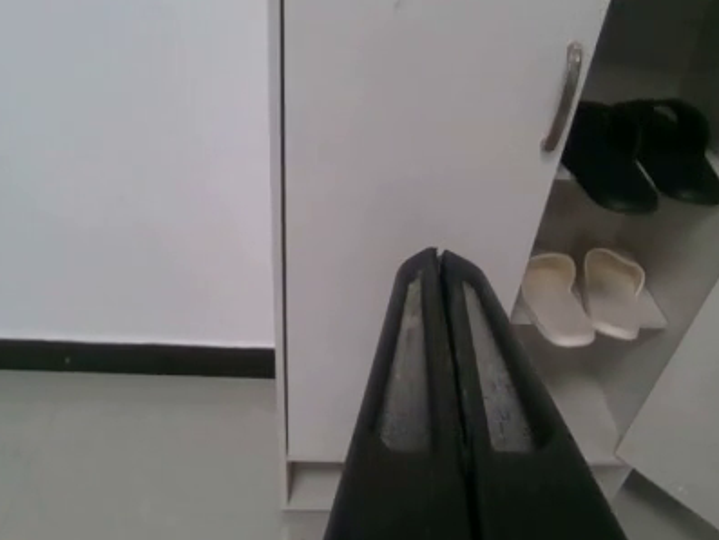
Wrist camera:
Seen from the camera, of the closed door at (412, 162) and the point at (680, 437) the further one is the point at (680, 437).
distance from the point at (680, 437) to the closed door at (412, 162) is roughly 0.515 m
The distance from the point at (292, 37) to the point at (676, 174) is 0.399 m.
